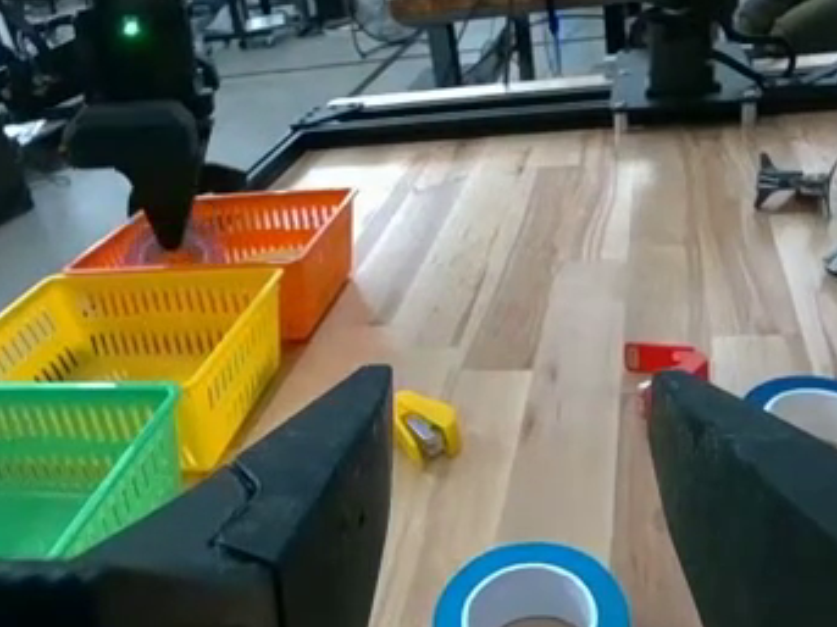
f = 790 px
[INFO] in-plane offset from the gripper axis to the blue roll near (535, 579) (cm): right by 1.7; down by 12.8
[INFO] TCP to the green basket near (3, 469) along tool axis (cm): 21.8
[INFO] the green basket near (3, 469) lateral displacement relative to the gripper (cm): left by 22.1
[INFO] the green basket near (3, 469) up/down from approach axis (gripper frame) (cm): down by 15.4
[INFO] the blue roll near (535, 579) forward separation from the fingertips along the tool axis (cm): 11.6
